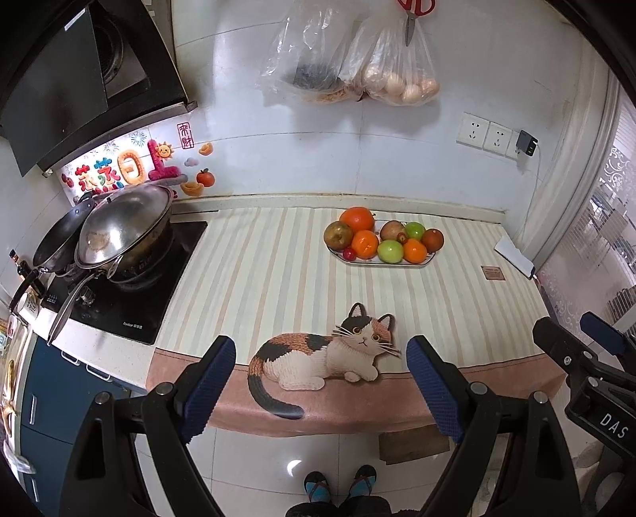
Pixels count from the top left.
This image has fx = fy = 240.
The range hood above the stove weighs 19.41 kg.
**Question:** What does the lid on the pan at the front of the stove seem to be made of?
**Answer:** The lid seems to be made of shiny metal.

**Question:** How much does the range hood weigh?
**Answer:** The range hood weighs 19.41 kg.

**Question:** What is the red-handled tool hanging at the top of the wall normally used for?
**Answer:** It is normally used for cutting things.

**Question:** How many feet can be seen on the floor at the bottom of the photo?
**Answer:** Two

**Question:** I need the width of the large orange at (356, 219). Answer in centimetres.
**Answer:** Roughly 8 centimetres.

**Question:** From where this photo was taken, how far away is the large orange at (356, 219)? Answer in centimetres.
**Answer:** Looks like 55 centimetres.

